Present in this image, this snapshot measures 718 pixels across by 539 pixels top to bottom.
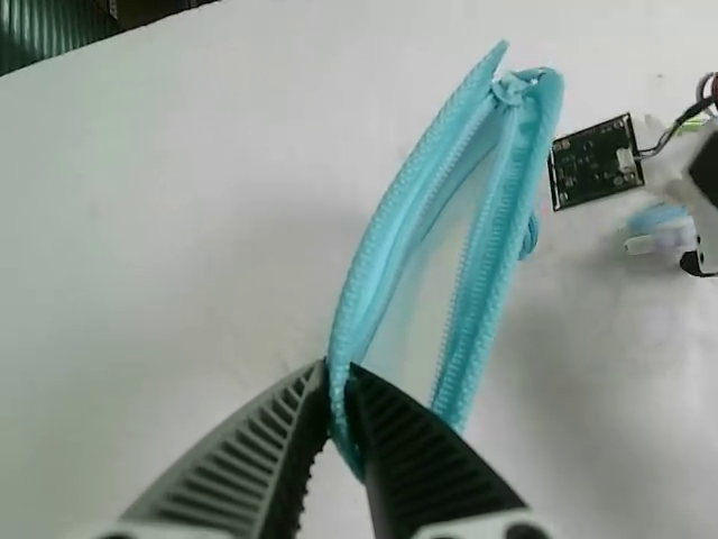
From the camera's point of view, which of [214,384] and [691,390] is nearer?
[691,390]

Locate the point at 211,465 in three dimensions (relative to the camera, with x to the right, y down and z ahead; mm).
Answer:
(-27, 36, 94)

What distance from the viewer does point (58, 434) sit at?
14.09 inches

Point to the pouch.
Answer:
(387, 253)

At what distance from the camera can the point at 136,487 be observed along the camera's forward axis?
33.6cm

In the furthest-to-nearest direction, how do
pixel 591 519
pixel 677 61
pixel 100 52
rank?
pixel 100 52 > pixel 677 61 > pixel 591 519

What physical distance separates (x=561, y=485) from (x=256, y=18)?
419 mm

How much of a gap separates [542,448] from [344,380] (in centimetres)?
21.0

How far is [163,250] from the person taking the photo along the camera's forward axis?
0.385 m

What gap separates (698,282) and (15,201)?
1.673 feet

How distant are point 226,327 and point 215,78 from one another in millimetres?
213

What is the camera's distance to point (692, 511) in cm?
26.9

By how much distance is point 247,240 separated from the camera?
0.372m

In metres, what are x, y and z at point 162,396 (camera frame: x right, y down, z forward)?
(-0.136, 0.086, 0.350)

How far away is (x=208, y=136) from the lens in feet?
1.337

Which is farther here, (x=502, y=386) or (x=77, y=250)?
(x=77, y=250)

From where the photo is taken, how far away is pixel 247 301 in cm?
35.8

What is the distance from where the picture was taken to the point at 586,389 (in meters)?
0.297
